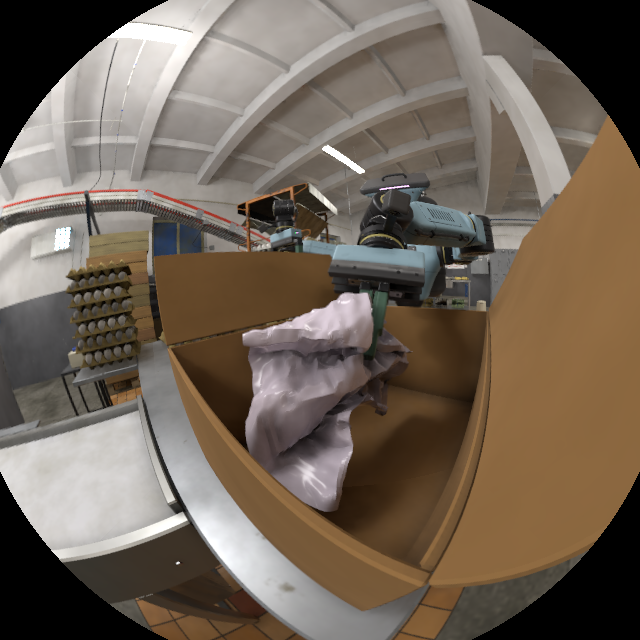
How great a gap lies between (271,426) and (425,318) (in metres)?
0.28

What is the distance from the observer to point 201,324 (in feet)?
0.72

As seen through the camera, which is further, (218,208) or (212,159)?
(218,208)

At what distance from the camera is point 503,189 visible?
9.313ft

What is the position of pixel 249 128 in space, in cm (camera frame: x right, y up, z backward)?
(-113.1, 307.2, -231.1)

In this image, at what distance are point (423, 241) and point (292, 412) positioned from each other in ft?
1.07

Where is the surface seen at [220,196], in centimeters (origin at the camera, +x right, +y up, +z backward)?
(-226.7, 281.4, -393.3)

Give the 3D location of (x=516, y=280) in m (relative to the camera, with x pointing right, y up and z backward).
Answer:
(0.177, 0.036, -0.132)

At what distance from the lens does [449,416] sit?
0.26 m

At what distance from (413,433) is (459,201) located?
7.74 meters

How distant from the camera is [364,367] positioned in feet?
0.66

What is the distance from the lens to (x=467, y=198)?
195.15 inches

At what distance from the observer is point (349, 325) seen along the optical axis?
0.596 ft

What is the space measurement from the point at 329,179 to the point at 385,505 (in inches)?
240.46

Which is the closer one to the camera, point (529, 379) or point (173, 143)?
point (529, 379)

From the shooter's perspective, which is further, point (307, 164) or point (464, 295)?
point (464, 295)

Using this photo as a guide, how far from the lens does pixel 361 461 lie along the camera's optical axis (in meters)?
0.21

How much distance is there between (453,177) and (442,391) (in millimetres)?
7465

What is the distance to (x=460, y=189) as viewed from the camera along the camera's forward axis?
5012 millimetres

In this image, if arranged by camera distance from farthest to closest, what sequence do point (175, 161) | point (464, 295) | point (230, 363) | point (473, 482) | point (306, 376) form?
1. point (464, 295)
2. point (175, 161)
3. point (230, 363)
4. point (306, 376)
5. point (473, 482)

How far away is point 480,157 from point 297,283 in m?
5.55

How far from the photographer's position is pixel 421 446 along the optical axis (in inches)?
8.54

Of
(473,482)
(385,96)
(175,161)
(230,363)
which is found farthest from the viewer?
(175,161)
